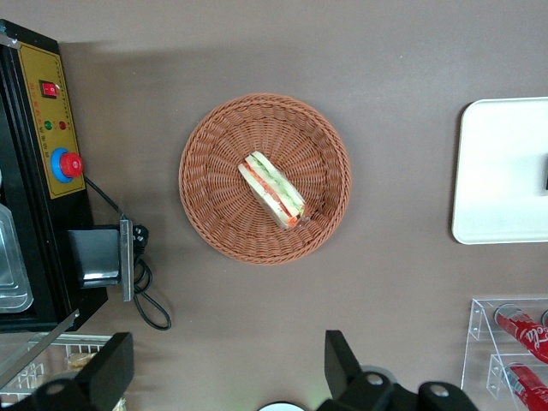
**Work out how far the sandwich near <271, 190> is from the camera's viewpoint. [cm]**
Approx. 52.7 cm.

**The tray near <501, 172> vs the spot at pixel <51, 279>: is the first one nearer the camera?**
Nope.

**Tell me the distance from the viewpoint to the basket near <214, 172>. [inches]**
Approx. 23.7 in.

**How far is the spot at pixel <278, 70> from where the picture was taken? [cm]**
Approx. 57.1 cm.

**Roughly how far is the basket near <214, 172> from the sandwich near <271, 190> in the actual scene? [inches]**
Approx. 5.3 in.

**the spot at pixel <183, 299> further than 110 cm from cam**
Nope.

